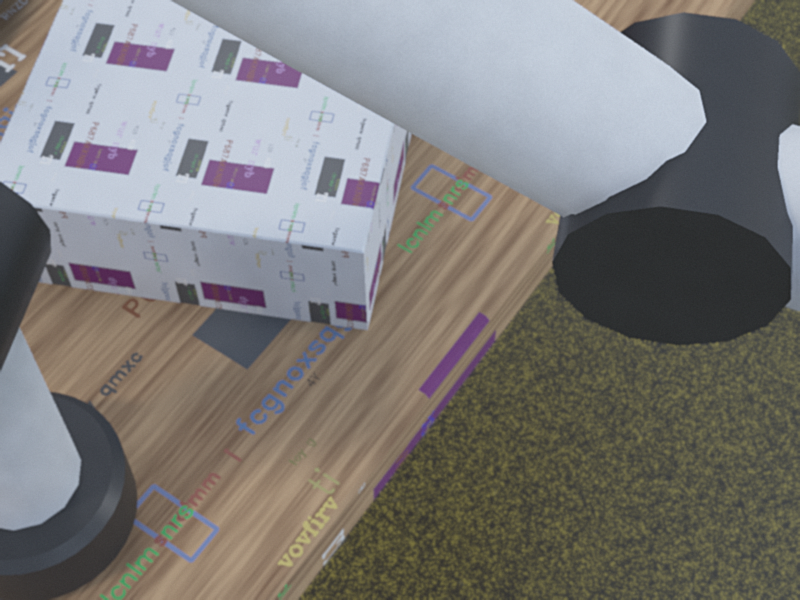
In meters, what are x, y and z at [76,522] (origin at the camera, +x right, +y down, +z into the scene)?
(-0.117, 0.081, 0.480)

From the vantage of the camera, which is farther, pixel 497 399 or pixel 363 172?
pixel 497 399

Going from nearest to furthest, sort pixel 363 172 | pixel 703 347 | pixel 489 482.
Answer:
pixel 363 172 → pixel 489 482 → pixel 703 347

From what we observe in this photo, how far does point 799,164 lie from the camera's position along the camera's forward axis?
0.316m

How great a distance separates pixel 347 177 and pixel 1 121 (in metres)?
0.196

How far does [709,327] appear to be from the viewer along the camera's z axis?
334mm

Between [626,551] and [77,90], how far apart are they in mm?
884

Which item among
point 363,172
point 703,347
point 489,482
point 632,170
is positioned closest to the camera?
point 632,170

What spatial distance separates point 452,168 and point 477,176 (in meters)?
0.012

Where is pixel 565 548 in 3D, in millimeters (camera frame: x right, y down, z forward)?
(162, 244, 1301)

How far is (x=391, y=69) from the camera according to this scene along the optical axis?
0.271m

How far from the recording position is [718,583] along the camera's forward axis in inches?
50.40

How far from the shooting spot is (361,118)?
1.817 feet

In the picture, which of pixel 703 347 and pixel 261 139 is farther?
pixel 703 347

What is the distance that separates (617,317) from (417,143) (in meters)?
0.298

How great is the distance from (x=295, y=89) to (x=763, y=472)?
92.3 centimetres

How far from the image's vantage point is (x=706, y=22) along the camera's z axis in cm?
33.0

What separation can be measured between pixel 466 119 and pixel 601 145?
0.033 m

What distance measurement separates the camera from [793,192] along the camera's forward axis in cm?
31.4

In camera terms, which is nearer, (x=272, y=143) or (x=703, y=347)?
(x=272, y=143)

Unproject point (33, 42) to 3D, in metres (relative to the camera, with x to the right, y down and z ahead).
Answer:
(-0.182, -0.128, 0.659)

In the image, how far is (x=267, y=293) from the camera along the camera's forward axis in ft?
1.818

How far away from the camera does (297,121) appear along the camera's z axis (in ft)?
1.815
